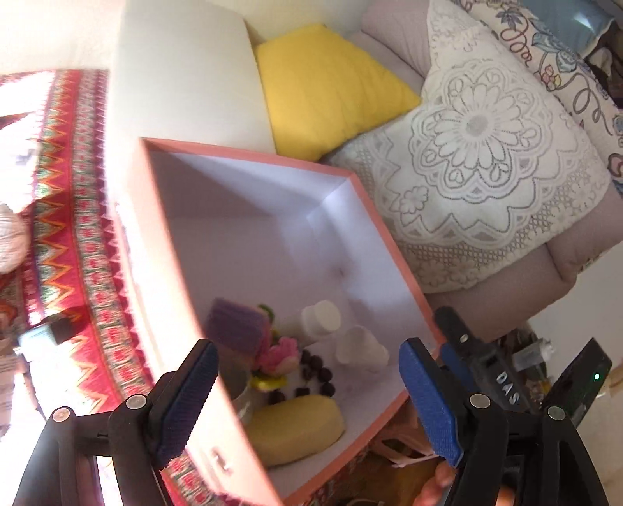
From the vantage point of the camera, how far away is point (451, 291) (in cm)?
52.5

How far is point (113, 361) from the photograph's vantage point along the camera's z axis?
0.183m

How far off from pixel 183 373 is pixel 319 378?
0.273 meters

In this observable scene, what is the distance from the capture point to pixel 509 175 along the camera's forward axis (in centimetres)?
38.3

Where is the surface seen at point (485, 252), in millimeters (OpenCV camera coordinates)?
(368, -11, 454)

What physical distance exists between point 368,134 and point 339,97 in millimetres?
121

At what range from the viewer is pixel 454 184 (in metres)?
0.459

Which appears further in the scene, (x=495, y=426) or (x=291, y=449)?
(x=291, y=449)

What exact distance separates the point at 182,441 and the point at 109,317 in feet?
0.680

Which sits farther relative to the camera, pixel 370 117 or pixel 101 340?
pixel 370 117

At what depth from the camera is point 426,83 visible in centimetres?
45.9

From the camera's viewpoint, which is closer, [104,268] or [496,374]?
[496,374]

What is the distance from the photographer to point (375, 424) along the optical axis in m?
0.203

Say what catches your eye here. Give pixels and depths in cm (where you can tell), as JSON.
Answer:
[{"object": "yellow block", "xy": [296, 428], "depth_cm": 18.7}, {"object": "white bottle", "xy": [321, 317], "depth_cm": 27.2}, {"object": "metal cup", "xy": [238, 385], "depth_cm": 19.6}, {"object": "yellow cushion", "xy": [331, 86], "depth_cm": 48.8}, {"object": "clear plastic cup", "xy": [362, 346]}, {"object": "white lace cushion", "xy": [479, 156]}]

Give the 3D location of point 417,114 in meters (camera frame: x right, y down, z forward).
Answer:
(0.251, -0.330, 0.496)

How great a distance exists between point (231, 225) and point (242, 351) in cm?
20.1

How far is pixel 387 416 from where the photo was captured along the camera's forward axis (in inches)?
8.41

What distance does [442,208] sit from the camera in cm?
48.4
